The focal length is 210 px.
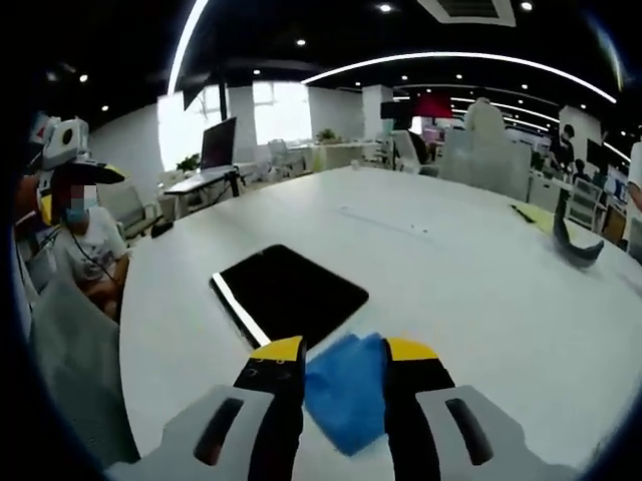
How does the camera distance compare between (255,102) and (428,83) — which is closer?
(255,102)

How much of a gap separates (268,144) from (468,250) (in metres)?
4.296

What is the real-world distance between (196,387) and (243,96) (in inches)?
214.92

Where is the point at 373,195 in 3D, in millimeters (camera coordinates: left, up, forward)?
(-123, 162, 656)

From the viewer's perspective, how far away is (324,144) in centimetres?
384.0

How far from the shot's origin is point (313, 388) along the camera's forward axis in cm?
16.0

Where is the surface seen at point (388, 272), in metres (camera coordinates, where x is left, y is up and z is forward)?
(-0.083, -0.040, 0.318)

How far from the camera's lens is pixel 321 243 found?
0.411 m

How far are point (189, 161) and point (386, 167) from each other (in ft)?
12.994

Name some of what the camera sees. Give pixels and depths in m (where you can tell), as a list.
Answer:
- blue cleaning cloth [346,386]: 0.158 m
- mirror [288,293]

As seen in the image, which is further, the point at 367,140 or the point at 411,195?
the point at 367,140

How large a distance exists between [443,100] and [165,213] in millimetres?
3738

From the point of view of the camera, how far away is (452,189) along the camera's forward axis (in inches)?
28.22

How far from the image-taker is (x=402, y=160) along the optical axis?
203.1 cm

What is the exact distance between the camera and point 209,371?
17.6 cm

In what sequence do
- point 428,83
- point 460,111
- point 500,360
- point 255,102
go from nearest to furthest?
1. point 500,360
2. point 255,102
3. point 428,83
4. point 460,111

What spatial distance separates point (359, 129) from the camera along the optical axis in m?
6.111

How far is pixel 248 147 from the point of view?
13.927 ft
